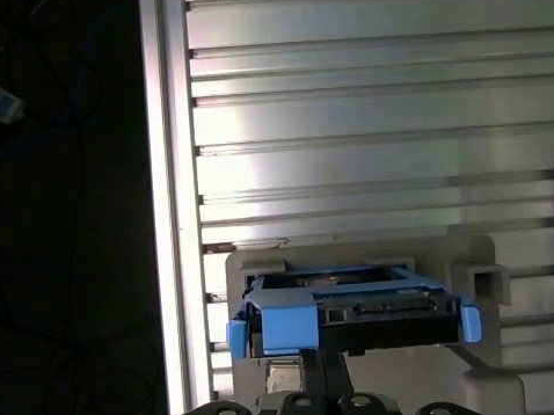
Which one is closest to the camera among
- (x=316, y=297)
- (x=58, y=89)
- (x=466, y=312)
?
(x=466, y=312)

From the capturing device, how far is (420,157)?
370mm

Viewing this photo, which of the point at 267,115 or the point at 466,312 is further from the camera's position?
the point at 267,115

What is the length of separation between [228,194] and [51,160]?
97.9cm

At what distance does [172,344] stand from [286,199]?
0.148m

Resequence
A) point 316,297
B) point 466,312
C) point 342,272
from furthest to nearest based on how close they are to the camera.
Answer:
1. point 342,272
2. point 316,297
3. point 466,312

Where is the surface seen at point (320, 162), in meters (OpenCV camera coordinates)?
(0.035, -0.036, 0.370)

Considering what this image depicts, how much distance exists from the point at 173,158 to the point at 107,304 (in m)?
0.933

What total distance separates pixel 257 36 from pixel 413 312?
0.255 m

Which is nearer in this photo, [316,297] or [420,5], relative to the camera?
[316,297]

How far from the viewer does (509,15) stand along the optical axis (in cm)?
36.8

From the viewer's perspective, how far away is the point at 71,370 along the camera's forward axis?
1195 mm

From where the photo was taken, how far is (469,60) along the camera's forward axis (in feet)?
1.208

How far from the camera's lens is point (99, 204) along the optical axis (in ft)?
3.895

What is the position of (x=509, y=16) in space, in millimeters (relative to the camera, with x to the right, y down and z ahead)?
(193, -158, 368)

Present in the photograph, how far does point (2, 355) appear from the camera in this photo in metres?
1.190

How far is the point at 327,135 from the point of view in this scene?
0.370 metres

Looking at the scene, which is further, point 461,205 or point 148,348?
point 148,348

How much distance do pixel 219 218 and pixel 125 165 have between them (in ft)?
2.929

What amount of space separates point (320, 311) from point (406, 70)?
0.237m

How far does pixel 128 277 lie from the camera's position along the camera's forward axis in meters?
1.191

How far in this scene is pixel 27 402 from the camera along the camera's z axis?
1.198 meters

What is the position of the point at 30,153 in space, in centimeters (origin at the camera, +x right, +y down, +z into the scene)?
(-63.0, -13.8, 118.1)
